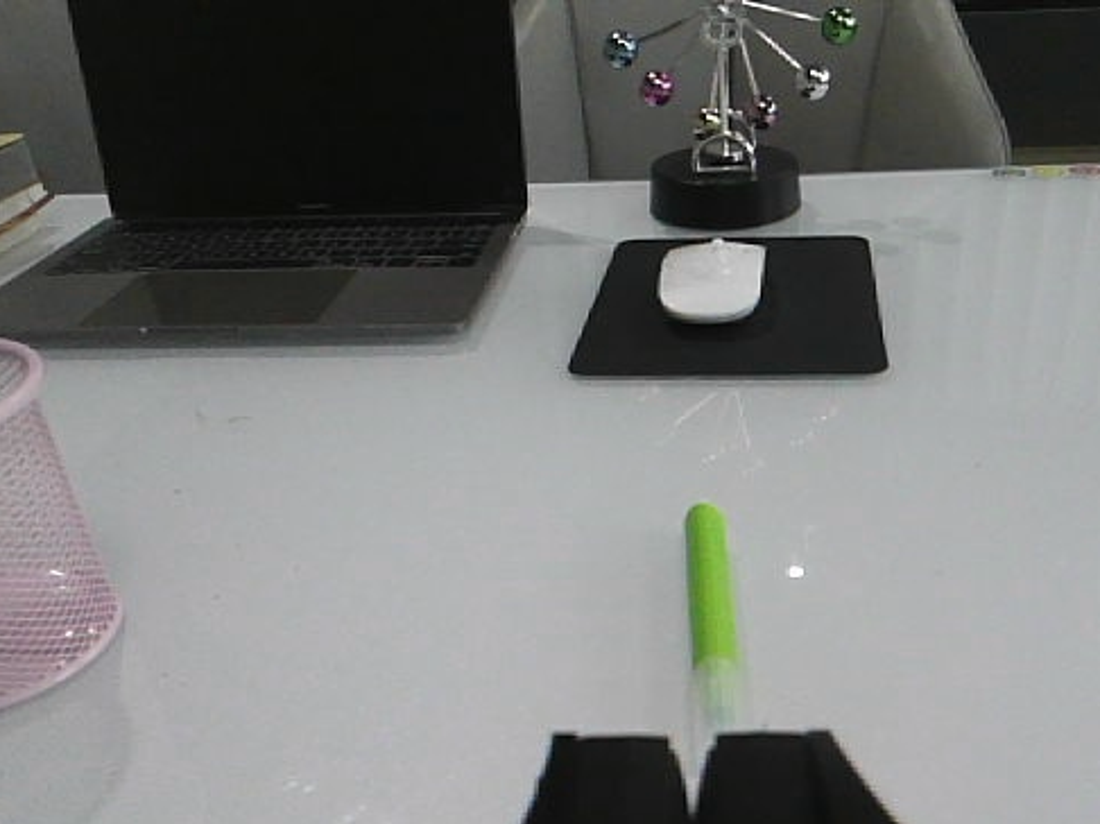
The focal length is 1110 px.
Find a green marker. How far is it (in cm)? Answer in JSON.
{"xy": [718, 700], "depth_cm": 35.8}
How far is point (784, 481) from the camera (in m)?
0.47
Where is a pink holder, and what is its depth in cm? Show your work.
Position in the image: (39, 610)
Opposite edges: (39, 358), (39, 691)
Apparent size = 691 - 358 = 333 px
Real size: about 11.0 cm
Distance from the camera = focal length * real size / apparent size = 1110 * 11.0 / 333 = 36.7 cm
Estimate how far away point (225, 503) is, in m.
0.48
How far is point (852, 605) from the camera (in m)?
0.40
